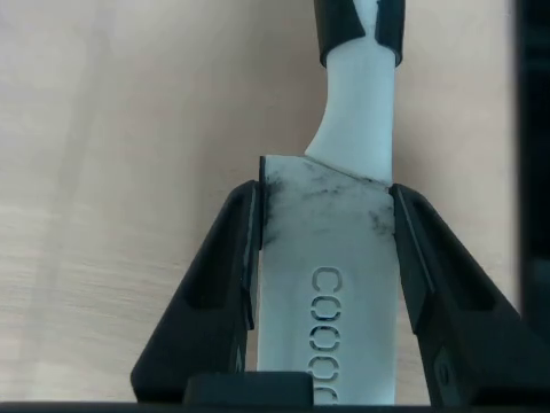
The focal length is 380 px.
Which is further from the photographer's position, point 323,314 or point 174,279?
point 174,279

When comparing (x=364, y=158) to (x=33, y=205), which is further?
(x=33, y=205)

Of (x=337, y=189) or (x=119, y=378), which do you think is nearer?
(x=337, y=189)

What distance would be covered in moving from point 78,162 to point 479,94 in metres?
0.21

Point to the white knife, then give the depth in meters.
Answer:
(328, 252), 0.120 meters

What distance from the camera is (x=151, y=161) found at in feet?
0.64

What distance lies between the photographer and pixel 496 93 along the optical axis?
193 mm

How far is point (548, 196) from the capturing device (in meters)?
0.18

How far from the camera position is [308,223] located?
0.12 meters

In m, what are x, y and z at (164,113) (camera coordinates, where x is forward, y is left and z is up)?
(0.202, 0.058, 0.049)

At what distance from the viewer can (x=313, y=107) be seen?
197 millimetres

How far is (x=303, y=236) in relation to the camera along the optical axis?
0.12 metres

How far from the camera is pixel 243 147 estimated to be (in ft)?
0.64

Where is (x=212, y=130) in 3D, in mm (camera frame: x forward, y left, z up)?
(198, 32, 40)

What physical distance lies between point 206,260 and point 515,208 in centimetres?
15.9

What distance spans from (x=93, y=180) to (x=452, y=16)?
0.700ft

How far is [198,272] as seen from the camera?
3.71 inches

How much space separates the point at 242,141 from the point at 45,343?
5.12 inches
